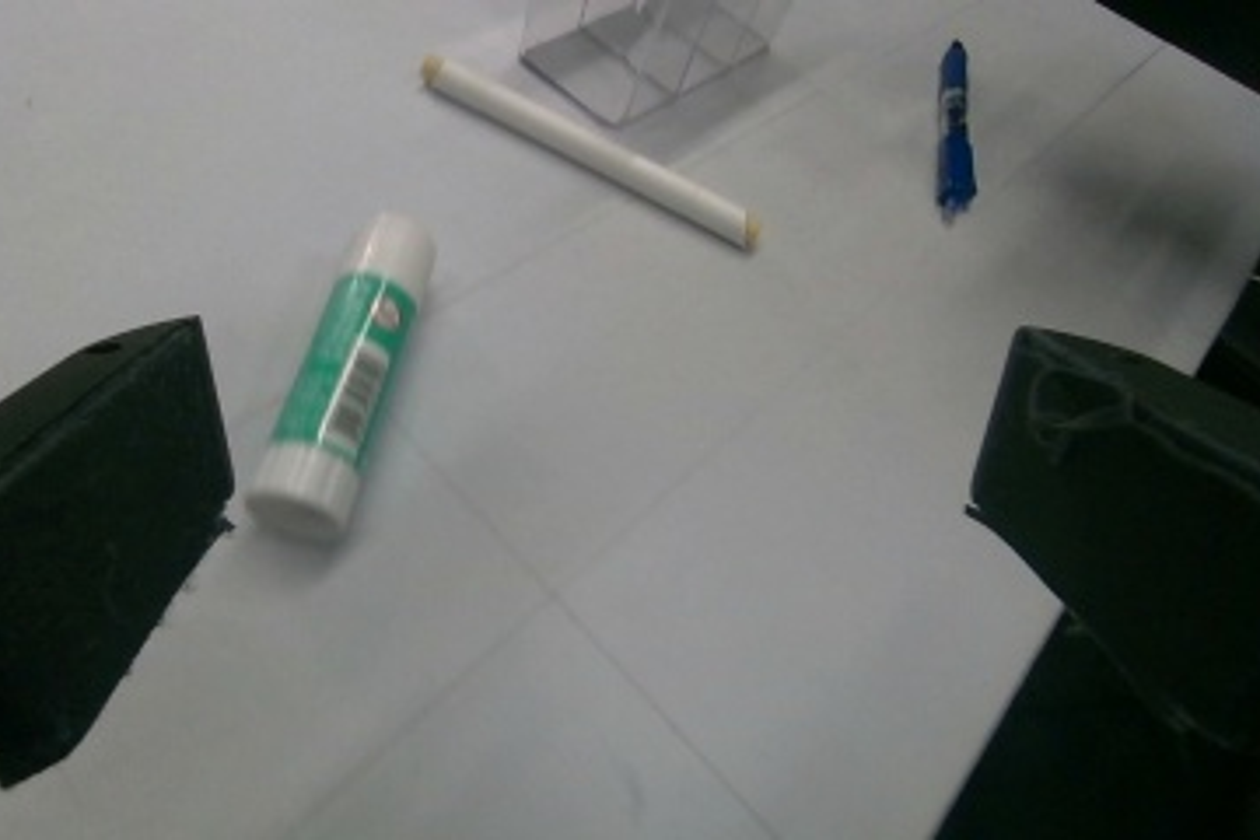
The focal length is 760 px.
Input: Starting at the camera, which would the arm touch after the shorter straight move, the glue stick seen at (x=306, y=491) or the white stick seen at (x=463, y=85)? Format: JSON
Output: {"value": "the glue stick"}
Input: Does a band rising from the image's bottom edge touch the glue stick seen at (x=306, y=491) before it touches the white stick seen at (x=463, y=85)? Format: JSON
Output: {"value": "yes"}
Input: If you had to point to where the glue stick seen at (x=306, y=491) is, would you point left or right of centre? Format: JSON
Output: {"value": "left"}
